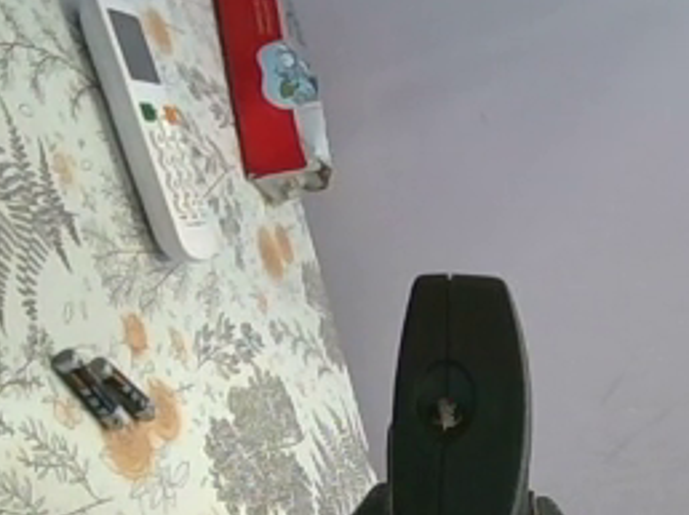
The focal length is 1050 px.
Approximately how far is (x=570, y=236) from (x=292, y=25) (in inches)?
10.53

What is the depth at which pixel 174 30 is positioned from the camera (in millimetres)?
694

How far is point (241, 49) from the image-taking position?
77.1cm

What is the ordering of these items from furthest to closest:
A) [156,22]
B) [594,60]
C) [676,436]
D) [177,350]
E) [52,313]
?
[594,60] > [676,436] > [156,22] > [177,350] > [52,313]

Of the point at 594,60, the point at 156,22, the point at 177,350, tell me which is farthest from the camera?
the point at 594,60

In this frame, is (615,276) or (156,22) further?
(615,276)

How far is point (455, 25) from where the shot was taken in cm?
88.7

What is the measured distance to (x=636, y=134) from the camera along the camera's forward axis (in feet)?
2.726

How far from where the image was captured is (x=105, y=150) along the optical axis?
1.781 ft

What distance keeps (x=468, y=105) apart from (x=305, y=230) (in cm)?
17.2

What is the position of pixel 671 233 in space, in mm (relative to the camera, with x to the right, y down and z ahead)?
(259, -20, 814)

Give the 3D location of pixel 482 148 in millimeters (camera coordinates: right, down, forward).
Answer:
(114, -89, 870)

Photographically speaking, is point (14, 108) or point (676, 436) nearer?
point (14, 108)

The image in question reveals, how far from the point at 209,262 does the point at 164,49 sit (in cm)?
13.9

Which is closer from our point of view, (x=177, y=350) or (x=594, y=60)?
(x=177, y=350)

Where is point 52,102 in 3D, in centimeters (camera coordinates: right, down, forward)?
(-13.1, -6.9, 50.7)

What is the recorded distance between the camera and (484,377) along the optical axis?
10.0 centimetres

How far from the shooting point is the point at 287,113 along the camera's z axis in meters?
0.754

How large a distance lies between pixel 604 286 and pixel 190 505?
44.0cm

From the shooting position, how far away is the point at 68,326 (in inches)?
17.81

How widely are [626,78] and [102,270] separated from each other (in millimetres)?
500

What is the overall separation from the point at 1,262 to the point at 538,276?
51.0cm

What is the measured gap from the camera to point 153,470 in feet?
1.580
